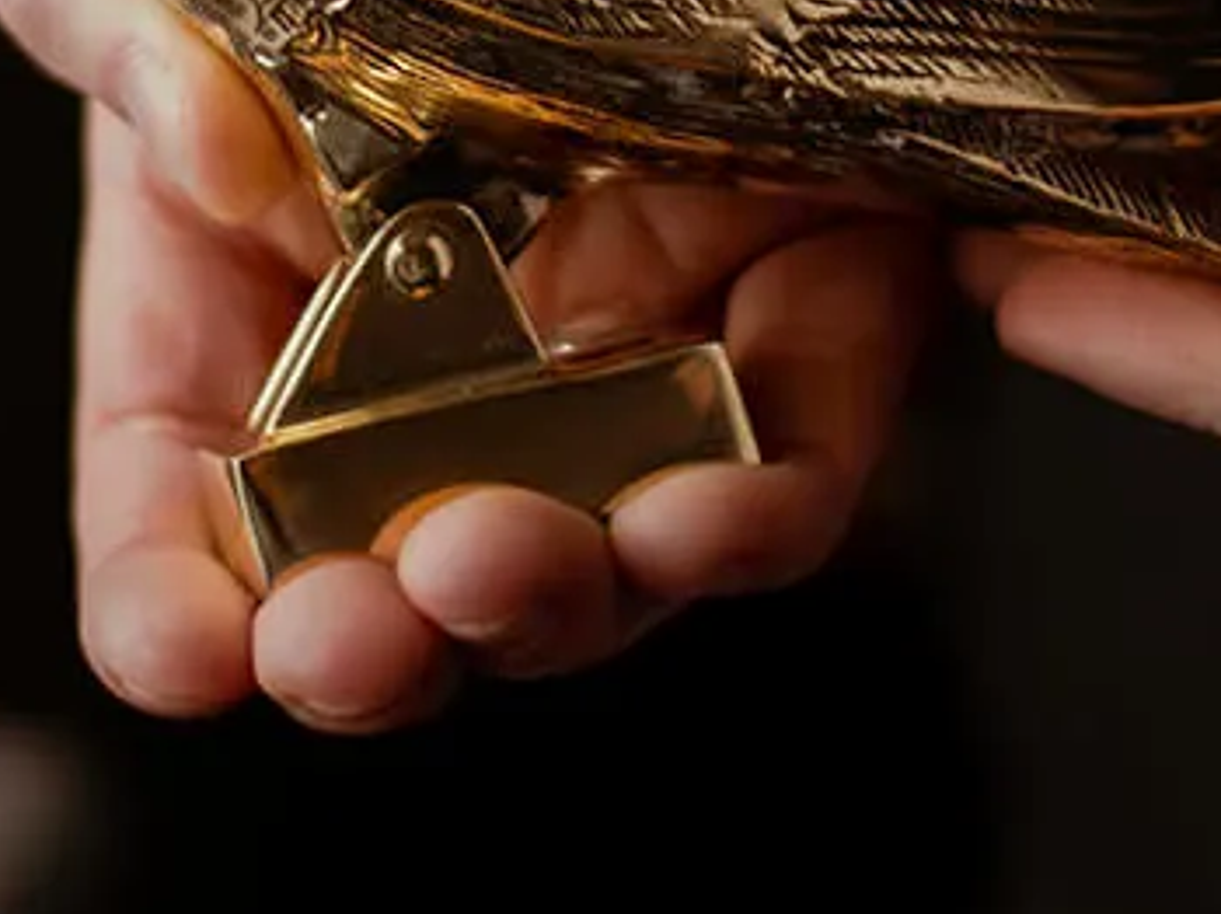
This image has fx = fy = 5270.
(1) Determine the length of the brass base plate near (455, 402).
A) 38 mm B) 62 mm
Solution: A
